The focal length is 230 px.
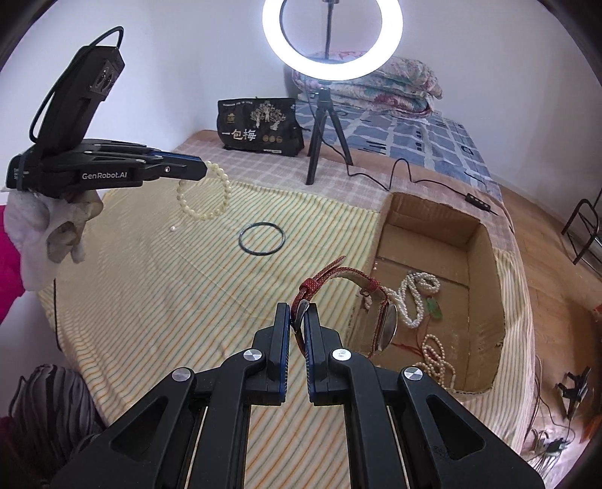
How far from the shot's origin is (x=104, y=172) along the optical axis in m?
0.10

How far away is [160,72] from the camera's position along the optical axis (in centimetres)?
43.4

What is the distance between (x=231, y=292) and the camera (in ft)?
0.92

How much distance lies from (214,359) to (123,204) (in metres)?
0.44

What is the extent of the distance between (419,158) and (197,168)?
63.9 cm

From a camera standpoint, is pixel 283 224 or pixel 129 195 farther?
pixel 129 195

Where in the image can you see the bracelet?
[203,196]

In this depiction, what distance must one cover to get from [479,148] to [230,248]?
1682 millimetres

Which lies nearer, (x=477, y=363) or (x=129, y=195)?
(x=477, y=363)

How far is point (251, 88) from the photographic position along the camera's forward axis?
0.81m

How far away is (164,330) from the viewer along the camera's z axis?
0.804ft

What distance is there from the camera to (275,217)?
14.78 inches

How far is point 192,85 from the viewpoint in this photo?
0.56 meters

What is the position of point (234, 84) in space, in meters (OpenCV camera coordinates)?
(-0.241, -0.654, 0.718)

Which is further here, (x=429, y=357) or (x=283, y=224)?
(x=283, y=224)

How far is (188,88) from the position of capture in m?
0.55

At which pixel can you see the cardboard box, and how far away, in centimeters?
[485, 241], 25.0 centimeters

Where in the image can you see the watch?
[376,312]

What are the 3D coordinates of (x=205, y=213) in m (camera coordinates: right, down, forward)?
(-0.163, -0.067, 0.391)

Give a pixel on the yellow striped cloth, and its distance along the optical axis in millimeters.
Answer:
[158, 286], 289 millimeters

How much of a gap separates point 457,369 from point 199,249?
1.260 feet
